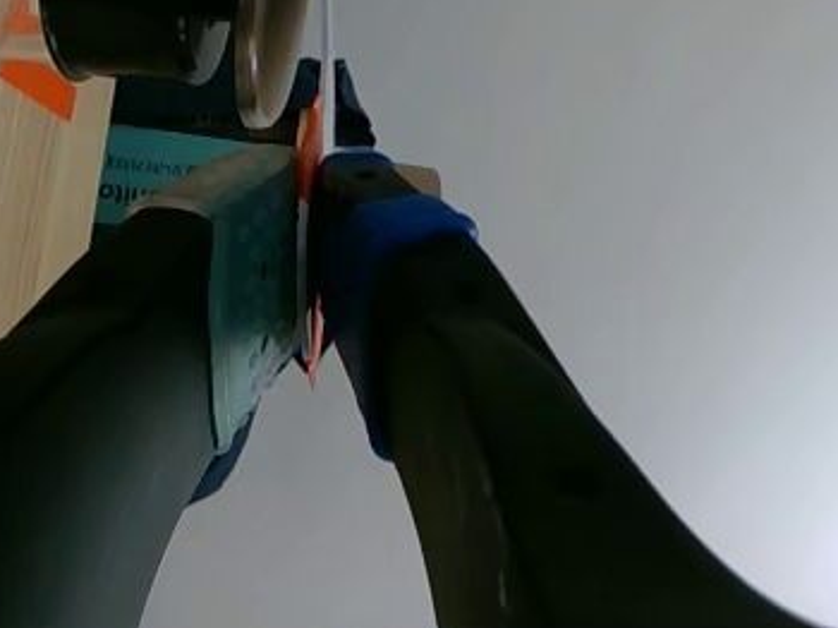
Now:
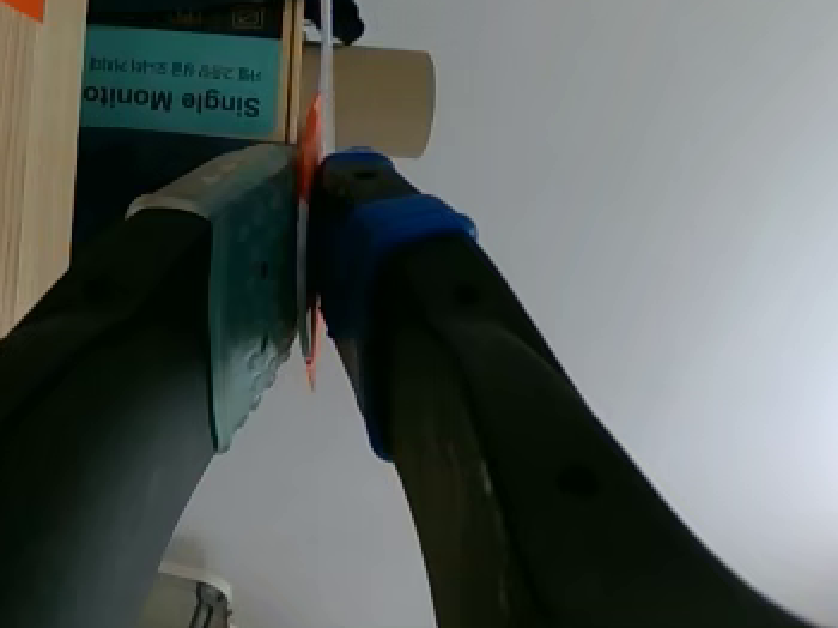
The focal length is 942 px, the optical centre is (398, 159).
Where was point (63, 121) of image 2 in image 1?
[79, 216]
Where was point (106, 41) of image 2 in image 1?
[125, 141]
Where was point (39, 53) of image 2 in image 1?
[64, 151]
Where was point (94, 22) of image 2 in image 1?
[115, 125]
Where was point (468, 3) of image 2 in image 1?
[474, 121]
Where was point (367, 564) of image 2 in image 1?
out of view
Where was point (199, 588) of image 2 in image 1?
out of view
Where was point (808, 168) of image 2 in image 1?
[803, 302]
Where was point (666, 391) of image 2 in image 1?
hidden
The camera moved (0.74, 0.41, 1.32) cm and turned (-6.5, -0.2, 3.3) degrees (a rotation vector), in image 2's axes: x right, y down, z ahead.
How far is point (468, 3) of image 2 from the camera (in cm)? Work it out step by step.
In image 1: (474, 121)
Lens distortion: small
Without the rotation = (474, 121) rotated by (6.5, 0.2, -3.3) degrees = (473, 9)
Shift in y = 9 - 3 = 6 px, too small to triangulate
Estimated depth ~ 113.7 cm
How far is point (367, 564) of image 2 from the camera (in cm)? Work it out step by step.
In image 1: out of view, so can't triangulate
Estimated depth ~ 198.7 cm
